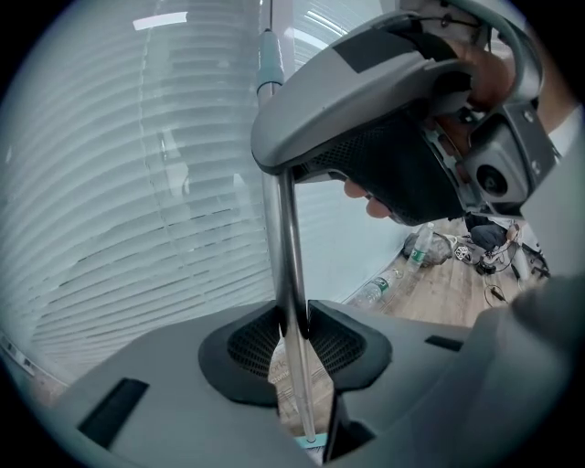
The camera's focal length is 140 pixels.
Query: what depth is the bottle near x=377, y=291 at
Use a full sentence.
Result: The photo places the bottle near x=377, y=291 at a depth of 22.5 in.
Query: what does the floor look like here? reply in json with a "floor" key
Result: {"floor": "light brown, wood-look"}
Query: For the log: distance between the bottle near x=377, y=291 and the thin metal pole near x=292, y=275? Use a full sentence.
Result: Measured in 3D, the distance from the bottle near x=377, y=291 to the thin metal pole near x=292, y=275 is 26.3 in.
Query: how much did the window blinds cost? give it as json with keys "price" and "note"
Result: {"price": null, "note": "can't tell the price from a photo"}
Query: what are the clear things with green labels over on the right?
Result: they're plastic bottles.
